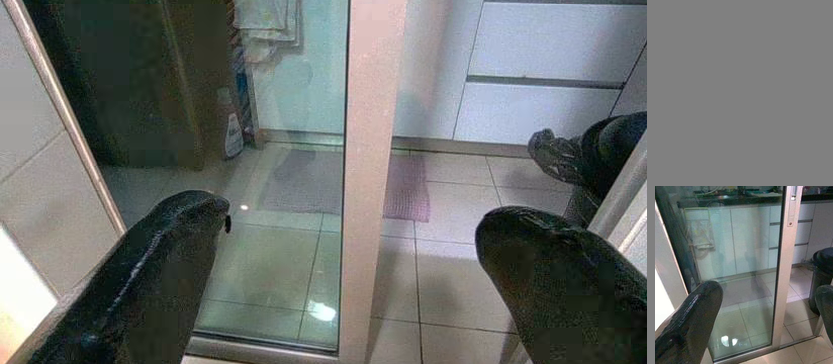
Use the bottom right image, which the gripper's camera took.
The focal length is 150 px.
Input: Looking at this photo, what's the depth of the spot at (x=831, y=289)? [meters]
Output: I'd estimate 0.085 meters.
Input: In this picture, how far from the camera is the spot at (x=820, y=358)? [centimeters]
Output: About 84.3 centimeters from the camera.
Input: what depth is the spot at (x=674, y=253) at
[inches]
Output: Roughly 17.2 inches from the viewpoint.
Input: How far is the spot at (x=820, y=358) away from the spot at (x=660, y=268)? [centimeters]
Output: That's roughly 94.4 centimeters.
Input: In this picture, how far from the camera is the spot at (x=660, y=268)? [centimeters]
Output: The spot at (x=660, y=268) sits about 33.4 centimeters away.
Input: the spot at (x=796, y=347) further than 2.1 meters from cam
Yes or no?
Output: no
